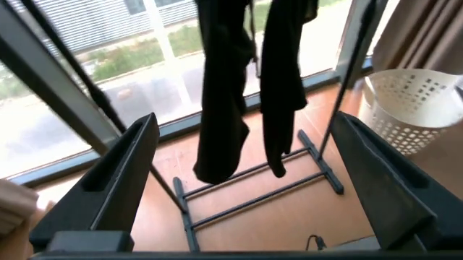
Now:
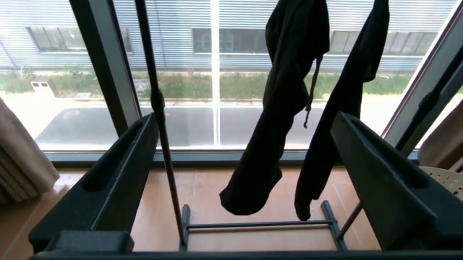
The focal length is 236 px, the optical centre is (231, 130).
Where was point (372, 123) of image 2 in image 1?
[329, 43]
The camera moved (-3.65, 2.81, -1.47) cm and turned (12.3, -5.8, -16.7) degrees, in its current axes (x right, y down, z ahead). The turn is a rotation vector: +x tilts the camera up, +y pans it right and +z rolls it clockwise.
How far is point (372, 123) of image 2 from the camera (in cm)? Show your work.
Match in image 1: (329, 43)
Lens distortion: small
Corrected for the turn = (329, 43) rotated by (-12.3, 5.8, 16.7) degrees = (367, 128)
Parallax in x = 367 - 372 = -5 px, too small to triangulate
Depth by eye ≈ 127.7 cm
